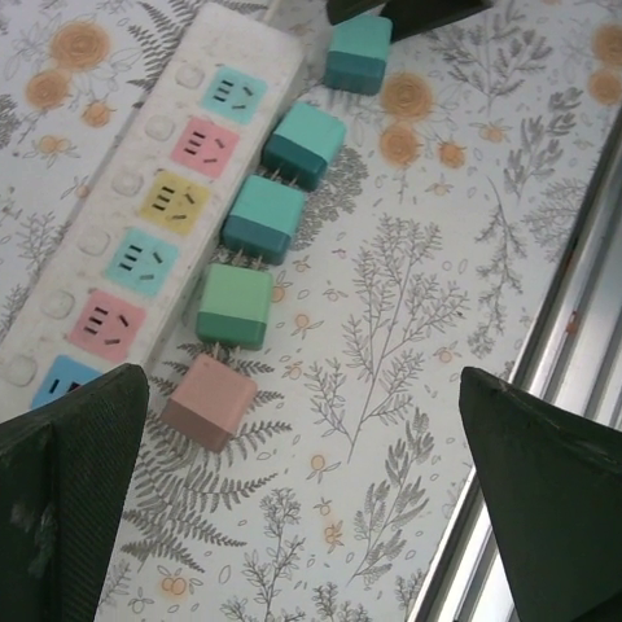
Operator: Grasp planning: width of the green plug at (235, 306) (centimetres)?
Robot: 4.1 centimetres or so.
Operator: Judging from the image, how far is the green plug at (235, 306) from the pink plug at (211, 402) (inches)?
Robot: Straight line: 2.3 inches.
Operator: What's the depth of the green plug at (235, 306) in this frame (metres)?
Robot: The green plug at (235, 306) sits about 0.301 metres away.
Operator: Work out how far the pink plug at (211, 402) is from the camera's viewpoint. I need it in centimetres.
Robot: I'd estimate 28.8 centimetres.
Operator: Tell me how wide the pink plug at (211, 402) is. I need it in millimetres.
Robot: Probably around 41 millimetres.
